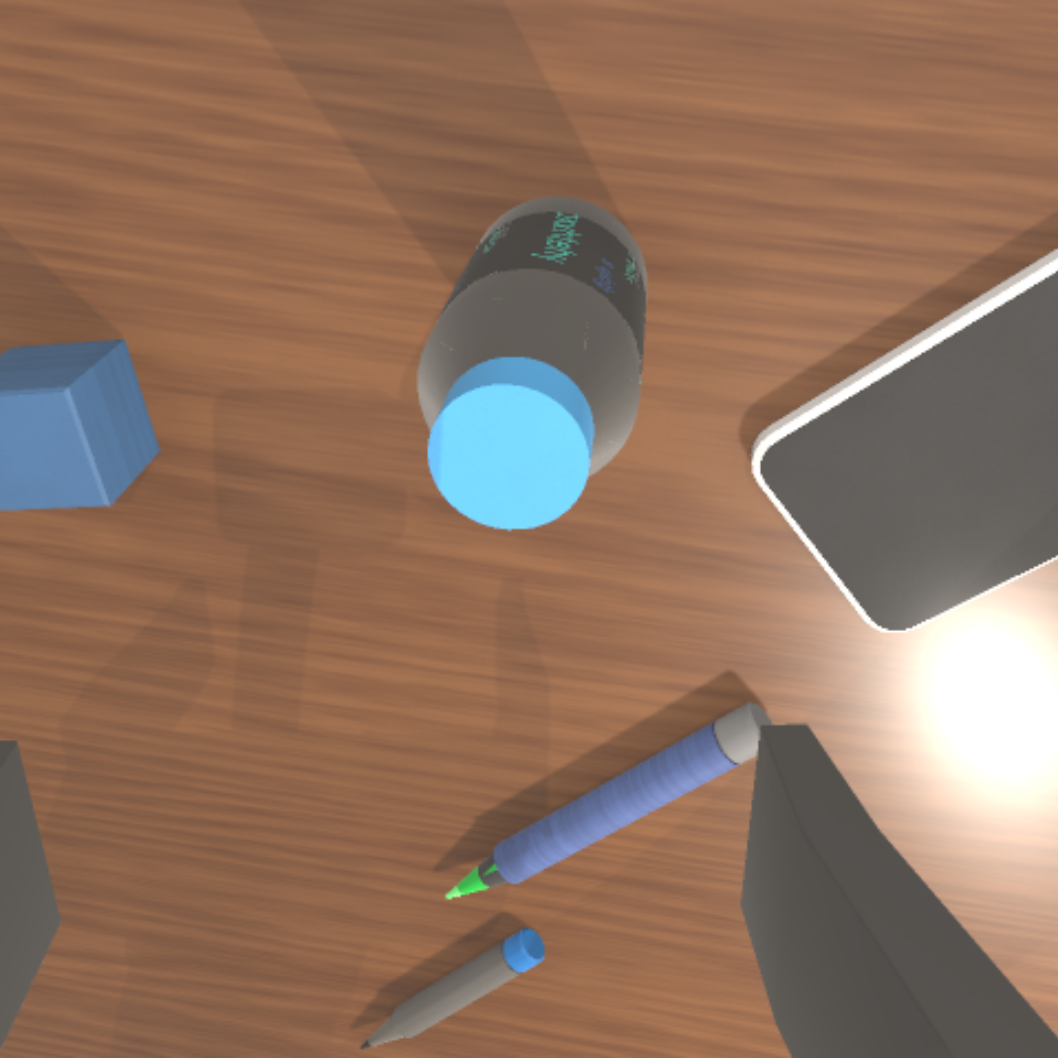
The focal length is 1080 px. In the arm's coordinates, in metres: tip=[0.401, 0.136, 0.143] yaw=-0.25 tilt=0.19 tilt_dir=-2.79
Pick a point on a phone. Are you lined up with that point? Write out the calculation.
Phone: at (1017, 417)
Where the gripper would land: (517, 419)
Error right in the picture: about 0.117 m
Error up in the picture: about -0.035 m
Picture right, in the arm's axes = (cos(yaw), sin(yaw)) = (cos(-0.25), sin(-0.25)) = (0.969, -0.247)
Picture up, in the arm's axes = (-sin(yaw), cos(yaw)) = (0.247, 0.969)
Move = error right * picture right + error up * picture up = 0.117 * (0.969, -0.247) + (-0.035) * (0.247, 0.969) = (0.105, -0.063) m
New position = tip + move = (0.401, 0.136) + (0.105, -0.063) = (0.506, 0.073) m
Length of the move = sqrt(0.105^2 + (-0.063)^2) = 0.122 m
Lined up (within 0.02 m)? 0.122 >= 0.02, so no
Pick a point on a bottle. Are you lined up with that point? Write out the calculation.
Bottle: at (534, 362)
Where the gripper would land: (517, 419)
Error right in the picture: about 0.001 m
Error up in the picture: about 0.007 m
Picture right, in the arm's axes = (cos(yaw), sin(yaw)) = (cos(-0.25), sin(-0.25)) = (0.969, -0.247)
Picture up, in the arm's axes = (-sin(yaw), cos(yaw)) = (0.247, 0.969)
Move = error right * picture right + error up * picture up = 0.001 * (0.969, -0.247) + 0.007 * (0.247, 0.969) = (0.003, 0.007) m
New position = tip + move = (0.401, 0.136) + (0.003, 0.007) = (0.404, 0.143) m
Length of the move = sqrt(0.003^2 + 0.007^2) = 0.008 m
Lined up (within 0.02 m)? 0.008 < 0.02, so yes
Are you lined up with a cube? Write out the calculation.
Cube: at (56, 426)
Where the gripper would land: (517, 419)
Error right in the picture: about -0.130 m
Error up in the picture: about -0.038 m
Picture right, in the arm's axes = (cos(yaw), sin(yaw)) = (cos(-0.25), sin(-0.25)) = (0.969, -0.247)
Picture up, in the arm's axes = (-sin(yaw), cos(yaw)) = (0.247, 0.969)
Move = error right * picture right + error up * picture up = -0.130 * (0.969, -0.247) + (-0.038) * (0.247, 0.969) = (-0.135, -0.005) m
New position = tip + move = (0.401, 0.136) + (-0.135, -0.005) = (0.266, 0.131) m
Length of the move = sqrt((-0.135)^2 + (-0.005)^2) = 0.135 m
Lined up (within 0.02 m)? 0.135 >= 0.02, so no
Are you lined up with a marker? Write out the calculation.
Marker: at (622, 801)
Where the gripper would land: (517, 419)
Error right in the picture: about 0.023 m
Error up in the picture: about -0.177 m
Picture right, in the arm's axes = (cos(yaw), sin(yaw)) = (cos(-0.25), sin(-0.25)) = (0.969, -0.247)
Picture up, in the arm's axes = (-sin(yaw), cos(yaw)) = (0.247, 0.969)
Move = error right * picture right + error up * picture up = 0.023 * (0.969, -0.247) + (-0.177) * (0.247, 0.969) = (-0.021, -0.177) m
New position = tip + move = (0.401, 0.136) + (-0.021, -0.177) = (0.380, -0.041) m
Length of the move = sqrt((-0.021)^2 + (-0.177)^2) = 0.178 m
Lined up (within 0.02 m)? 0.178 >= 0.02, so no
